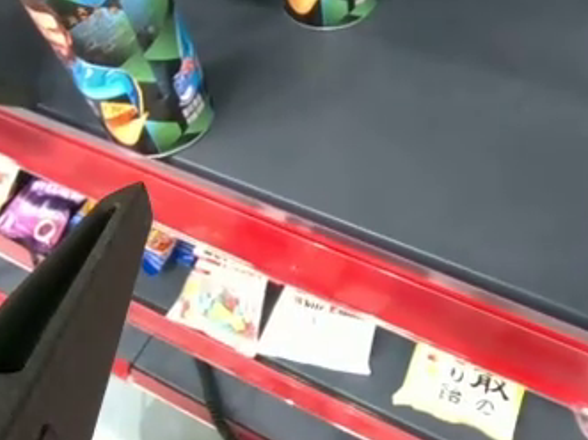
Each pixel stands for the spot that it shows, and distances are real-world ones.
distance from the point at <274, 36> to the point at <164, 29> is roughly 0.12 metres
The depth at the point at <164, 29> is 0.28 metres.
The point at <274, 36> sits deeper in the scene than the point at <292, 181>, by 0.07 metres.
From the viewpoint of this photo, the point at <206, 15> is 0.41 metres away.
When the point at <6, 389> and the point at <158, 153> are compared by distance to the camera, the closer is the point at <6, 389>.
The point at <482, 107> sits 0.33 metres from the camera.
